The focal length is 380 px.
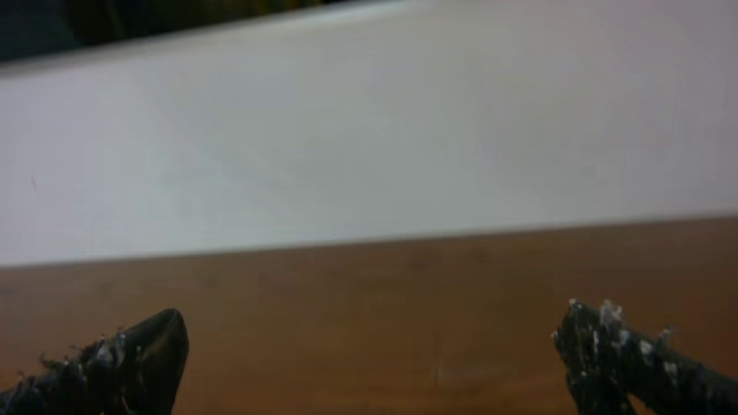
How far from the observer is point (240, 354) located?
1.367 feet

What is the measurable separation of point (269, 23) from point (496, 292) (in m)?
0.51

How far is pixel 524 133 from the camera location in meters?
0.58

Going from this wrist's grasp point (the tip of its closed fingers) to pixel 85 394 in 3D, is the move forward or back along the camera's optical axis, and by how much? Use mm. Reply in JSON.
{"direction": "back", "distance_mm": 33}

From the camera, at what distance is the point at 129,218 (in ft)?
2.34

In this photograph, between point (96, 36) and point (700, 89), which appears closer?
point (700, 89)

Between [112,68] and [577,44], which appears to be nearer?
[577,44]

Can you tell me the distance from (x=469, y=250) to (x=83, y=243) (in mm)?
745

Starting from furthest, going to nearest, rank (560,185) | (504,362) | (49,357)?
(560,185) > (49,357) > (504,362)

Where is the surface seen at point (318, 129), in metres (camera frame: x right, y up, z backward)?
(-0.077, 0.125, -0.615)

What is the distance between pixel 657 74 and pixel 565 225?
0.25 m

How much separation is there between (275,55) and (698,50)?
2.006 ft

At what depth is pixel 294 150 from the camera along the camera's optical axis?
2.069 ft

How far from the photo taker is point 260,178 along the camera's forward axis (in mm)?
655

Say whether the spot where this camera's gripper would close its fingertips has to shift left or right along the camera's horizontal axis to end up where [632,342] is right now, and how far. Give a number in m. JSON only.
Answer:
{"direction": "right", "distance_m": 0.051}

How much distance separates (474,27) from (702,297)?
438 millimetres

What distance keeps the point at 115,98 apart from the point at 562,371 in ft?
2.47

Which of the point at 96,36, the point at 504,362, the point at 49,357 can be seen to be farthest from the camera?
the point at 96,36

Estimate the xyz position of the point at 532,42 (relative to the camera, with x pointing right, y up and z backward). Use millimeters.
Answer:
(241, 238, -539)

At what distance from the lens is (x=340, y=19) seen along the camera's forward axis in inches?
21.89

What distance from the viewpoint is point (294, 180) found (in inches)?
25.54

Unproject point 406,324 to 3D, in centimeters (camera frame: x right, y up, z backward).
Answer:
(4.7, -13.6, -42.8)

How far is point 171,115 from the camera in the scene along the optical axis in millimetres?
634

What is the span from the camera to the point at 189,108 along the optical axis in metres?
0.63

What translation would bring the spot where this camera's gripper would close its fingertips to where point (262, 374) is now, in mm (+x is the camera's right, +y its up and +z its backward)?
(-106, -138, -289)

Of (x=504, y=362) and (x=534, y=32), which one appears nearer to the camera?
(x=504, y=362)

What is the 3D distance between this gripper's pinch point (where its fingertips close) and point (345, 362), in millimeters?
317
